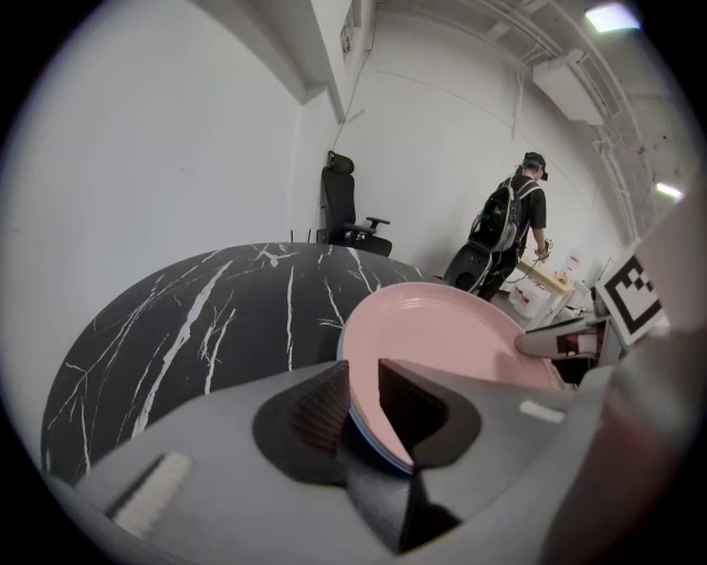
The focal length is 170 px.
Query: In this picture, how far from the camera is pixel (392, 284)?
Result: 0.350 m
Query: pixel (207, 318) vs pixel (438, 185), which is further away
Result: pixel (438, 185)
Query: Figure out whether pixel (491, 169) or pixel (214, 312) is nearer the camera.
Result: pixel (214, 312)
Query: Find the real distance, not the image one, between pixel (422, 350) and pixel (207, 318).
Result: 0.277 m
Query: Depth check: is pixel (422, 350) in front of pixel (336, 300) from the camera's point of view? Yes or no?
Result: yes
